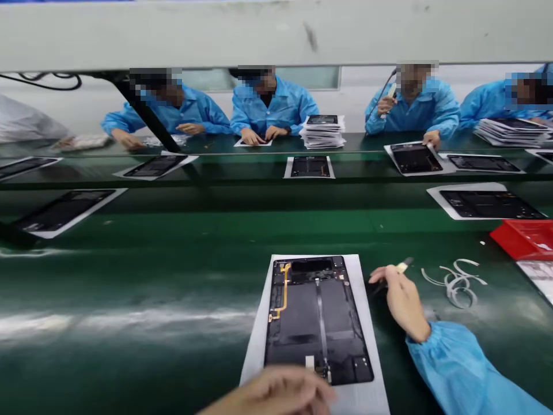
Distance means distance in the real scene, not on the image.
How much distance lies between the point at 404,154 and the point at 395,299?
775mm

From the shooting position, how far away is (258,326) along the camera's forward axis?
12.70 inches

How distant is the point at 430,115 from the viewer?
0.833 meters

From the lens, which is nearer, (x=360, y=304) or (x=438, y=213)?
(x=360, y=304)

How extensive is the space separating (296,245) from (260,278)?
0.121 meters

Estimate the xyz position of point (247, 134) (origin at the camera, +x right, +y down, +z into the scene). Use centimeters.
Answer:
(-14.3, -51.1, 100.0)

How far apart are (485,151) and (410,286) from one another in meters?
1.249

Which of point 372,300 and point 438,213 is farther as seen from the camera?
point 438,213

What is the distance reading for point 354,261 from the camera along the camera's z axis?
0.371 metres

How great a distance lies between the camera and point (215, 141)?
4.091 ft

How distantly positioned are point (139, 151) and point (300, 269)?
1.296 meters

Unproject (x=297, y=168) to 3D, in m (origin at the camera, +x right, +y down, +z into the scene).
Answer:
(0.091, -0.216, 0.751)

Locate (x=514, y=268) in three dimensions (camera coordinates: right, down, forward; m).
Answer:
(0.512, 0.178, 0.288)

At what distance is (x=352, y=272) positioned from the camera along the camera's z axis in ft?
1.157

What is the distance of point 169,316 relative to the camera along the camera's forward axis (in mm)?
379

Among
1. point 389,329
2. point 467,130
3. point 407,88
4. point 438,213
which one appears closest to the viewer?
point 389,329

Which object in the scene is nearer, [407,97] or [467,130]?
[407,97]

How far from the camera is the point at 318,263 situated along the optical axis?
38.5 cm

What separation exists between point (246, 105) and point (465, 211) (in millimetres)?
1280

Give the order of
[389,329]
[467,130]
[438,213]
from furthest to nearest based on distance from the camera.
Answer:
[467,130] → [438,213] → [389,329]

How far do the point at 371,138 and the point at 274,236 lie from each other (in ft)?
3.718

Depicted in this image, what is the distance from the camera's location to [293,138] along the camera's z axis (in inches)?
43.48

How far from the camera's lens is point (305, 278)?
14.39 inches
